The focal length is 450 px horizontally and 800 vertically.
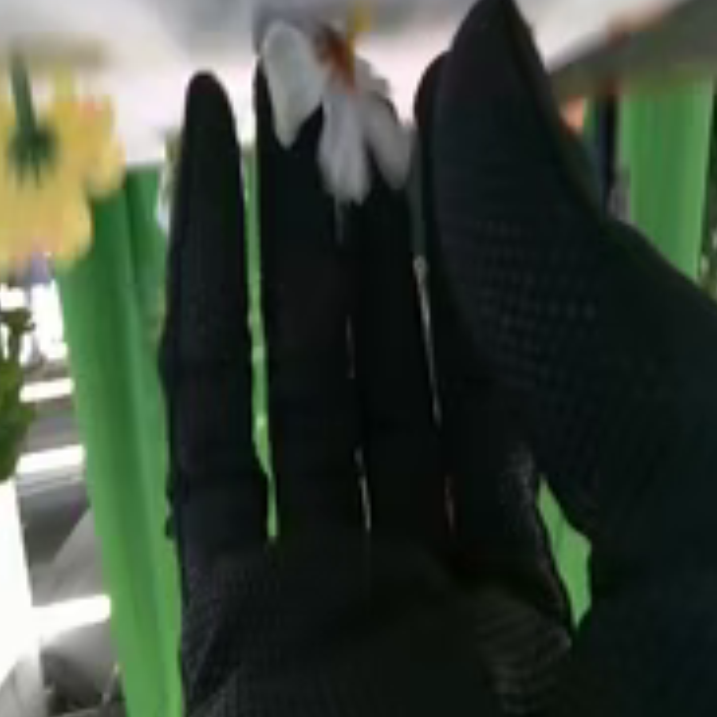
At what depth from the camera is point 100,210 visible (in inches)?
43.81

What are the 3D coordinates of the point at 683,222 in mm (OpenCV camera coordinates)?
(888, -209, 1218)

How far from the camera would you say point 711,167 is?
82.95 inches

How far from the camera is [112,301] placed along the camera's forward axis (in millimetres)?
1153

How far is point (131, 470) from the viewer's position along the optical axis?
1.24 metres

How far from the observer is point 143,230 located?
3.791 ft

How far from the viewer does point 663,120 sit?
1.18 metres

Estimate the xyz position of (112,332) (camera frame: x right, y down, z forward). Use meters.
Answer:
(-0.655, -0.038, 1.165)

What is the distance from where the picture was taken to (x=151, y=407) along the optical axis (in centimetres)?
123.1

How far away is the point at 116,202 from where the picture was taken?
1125 millimetres

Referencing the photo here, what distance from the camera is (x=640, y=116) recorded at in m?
1.20

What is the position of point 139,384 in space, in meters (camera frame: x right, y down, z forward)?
(-0.602, 0.040, 1.211)
